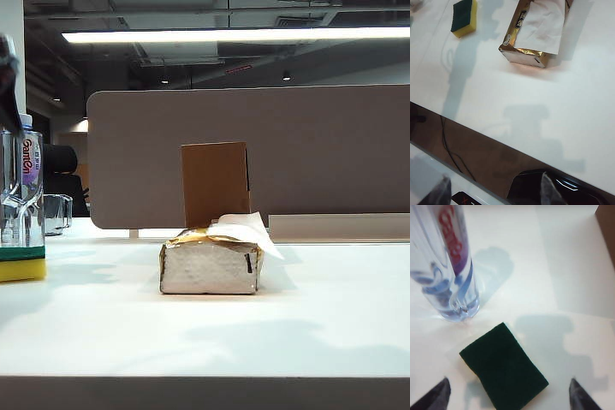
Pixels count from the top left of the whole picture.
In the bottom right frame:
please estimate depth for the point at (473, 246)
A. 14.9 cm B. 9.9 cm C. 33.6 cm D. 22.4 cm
C.
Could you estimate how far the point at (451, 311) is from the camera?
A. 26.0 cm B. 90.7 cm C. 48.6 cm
A.
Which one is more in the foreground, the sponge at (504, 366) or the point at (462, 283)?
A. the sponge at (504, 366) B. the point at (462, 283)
B.
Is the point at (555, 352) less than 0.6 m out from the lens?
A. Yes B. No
A.
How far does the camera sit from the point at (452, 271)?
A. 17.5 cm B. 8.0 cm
A.
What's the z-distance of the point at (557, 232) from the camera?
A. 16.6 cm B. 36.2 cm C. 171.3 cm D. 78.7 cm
B.
